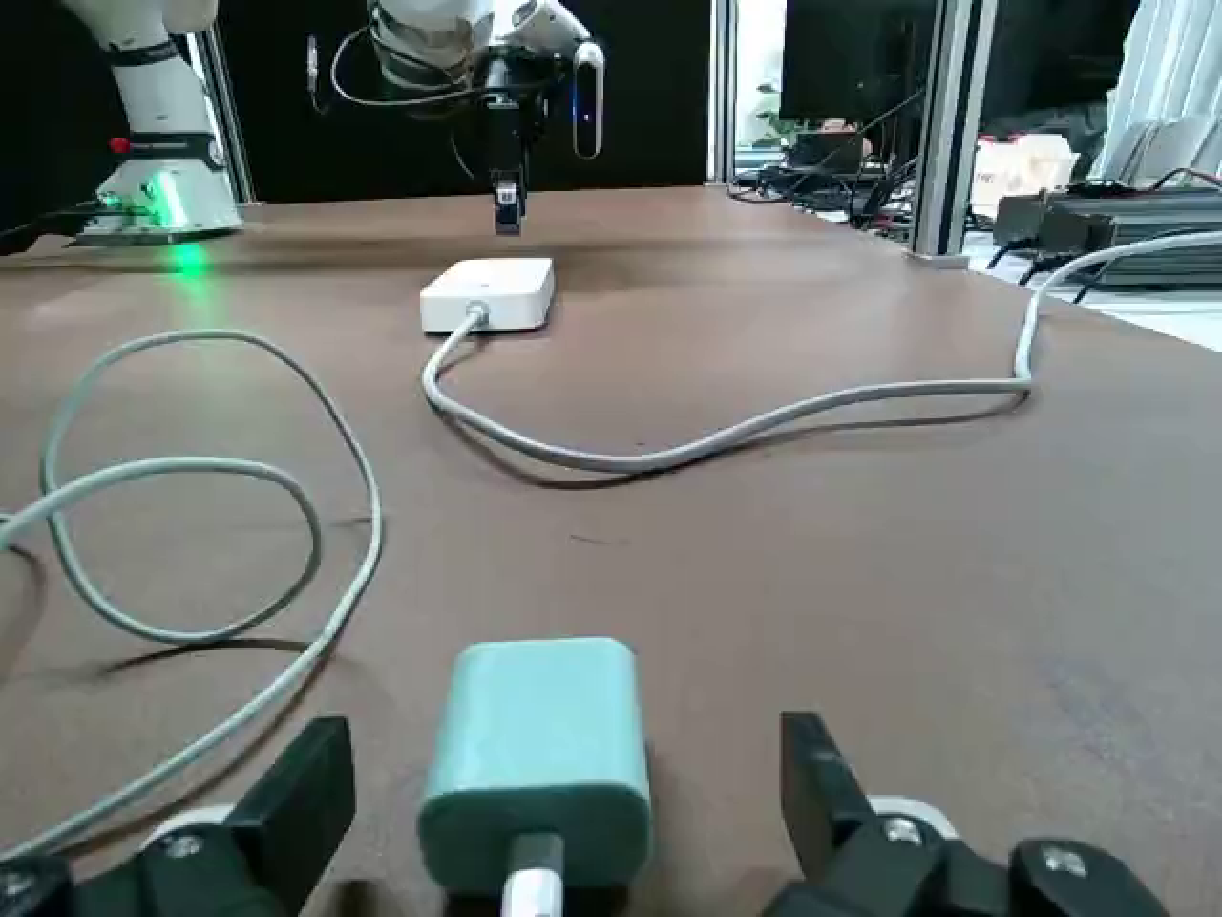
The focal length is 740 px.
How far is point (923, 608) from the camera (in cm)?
21.7
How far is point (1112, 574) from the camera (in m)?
0.229
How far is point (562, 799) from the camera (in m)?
0.129
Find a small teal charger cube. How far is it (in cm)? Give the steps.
Pixel: (535, 751)
Opposite edges: (429, 774), (646, 763)
Size in the image = sqrt((646 - 429)**2 + (774 - 763)**2) = 217 px
True size ~ 4.0 cm
Depth = focal length * true size / size in the image = 740 * 4.0 / 217 = 13.6 cm
